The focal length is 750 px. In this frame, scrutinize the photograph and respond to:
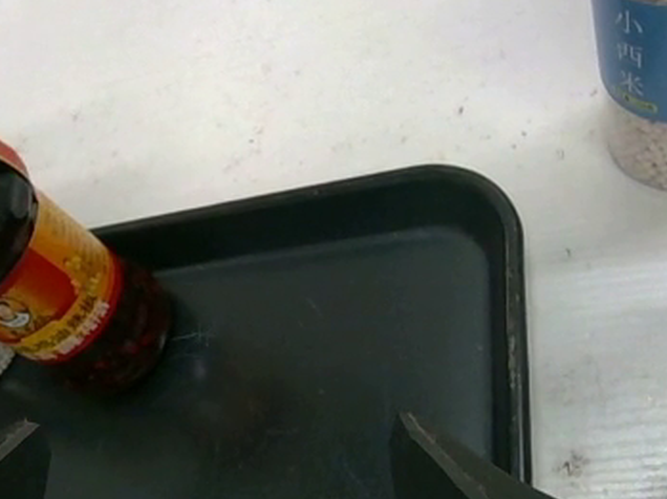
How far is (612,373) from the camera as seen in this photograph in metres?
0.261

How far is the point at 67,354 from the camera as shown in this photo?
29.3 centimetres

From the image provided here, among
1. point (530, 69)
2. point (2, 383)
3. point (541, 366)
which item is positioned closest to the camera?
point (541, 366)

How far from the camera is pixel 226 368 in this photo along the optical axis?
1.042ft

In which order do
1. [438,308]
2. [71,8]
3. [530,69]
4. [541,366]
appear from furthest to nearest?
[71,8] > [530,69] > [438,308] > [541,366]

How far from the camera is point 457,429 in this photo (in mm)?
268

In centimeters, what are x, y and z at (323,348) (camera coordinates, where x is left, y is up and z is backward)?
(0.4, -4.1, -30.5)

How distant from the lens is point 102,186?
407mm

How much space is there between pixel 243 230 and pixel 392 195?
69mm

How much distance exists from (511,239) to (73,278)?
0.160 metres

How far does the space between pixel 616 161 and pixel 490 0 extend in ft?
0.363

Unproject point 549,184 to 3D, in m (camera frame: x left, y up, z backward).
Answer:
(-0.083, 0.024, -0.307)

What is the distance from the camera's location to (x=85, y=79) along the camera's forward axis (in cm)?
46.4

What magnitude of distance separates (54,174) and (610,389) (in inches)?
12.55

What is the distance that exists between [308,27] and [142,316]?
0.184m

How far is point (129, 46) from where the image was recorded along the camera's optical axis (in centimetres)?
46.2

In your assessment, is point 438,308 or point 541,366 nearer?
point 541,366

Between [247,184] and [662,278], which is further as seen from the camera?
[247,184]

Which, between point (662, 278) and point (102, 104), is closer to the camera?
point (662, 278)

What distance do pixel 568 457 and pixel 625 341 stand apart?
0.045 m

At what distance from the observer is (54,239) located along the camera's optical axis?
0.881ft

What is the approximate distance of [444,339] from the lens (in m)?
0.288

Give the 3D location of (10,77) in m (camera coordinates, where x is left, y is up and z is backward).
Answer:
(0.217, 0.116, -0.499)
